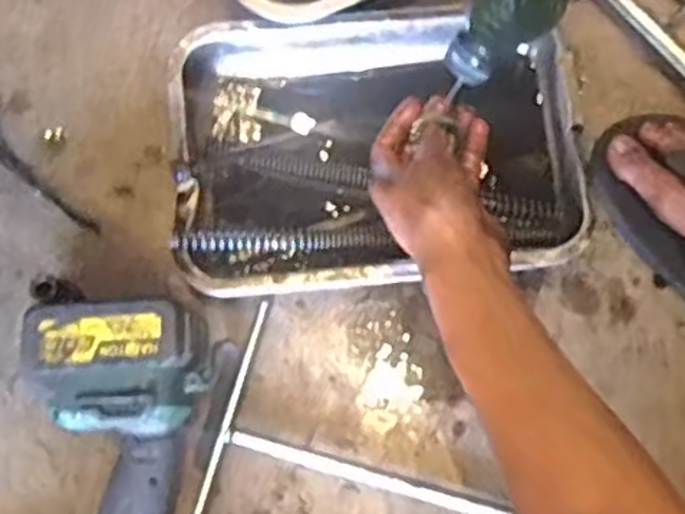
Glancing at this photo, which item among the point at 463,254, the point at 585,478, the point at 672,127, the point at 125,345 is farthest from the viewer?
the point at 672,127

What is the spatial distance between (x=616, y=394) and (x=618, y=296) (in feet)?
0.240

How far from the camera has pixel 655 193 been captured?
61.4 centimetres

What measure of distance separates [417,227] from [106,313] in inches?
8.95

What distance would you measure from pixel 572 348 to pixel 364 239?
179 mm

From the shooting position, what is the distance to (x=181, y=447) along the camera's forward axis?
0.602 meters

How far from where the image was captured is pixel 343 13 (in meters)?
0.652

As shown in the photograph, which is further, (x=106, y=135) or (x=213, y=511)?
(x=106, y=135)

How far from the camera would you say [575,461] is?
0.379m

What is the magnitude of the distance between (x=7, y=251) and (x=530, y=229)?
0.401m

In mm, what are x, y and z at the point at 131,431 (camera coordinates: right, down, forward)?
(-140, 115, 587)

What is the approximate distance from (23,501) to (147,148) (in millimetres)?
275

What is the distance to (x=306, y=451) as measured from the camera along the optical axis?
62.4 cm

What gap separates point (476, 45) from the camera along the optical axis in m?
0.505

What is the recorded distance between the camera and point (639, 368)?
63.1 cm

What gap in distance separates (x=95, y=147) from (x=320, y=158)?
0.597 feet

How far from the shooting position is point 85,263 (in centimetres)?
66.9

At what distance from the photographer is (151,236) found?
2.207 ft

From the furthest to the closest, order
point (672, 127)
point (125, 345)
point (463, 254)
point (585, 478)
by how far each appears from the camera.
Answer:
1. point (672, 127)
2. point (125, 345)
3. point (463, 254)
4. point (585, 478)

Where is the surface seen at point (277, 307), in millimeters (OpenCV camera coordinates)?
(-48, 38, 656)

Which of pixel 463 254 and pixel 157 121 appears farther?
pixel 157 121

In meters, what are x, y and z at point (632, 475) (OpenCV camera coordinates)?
(0.127, 0.096, 0.373)
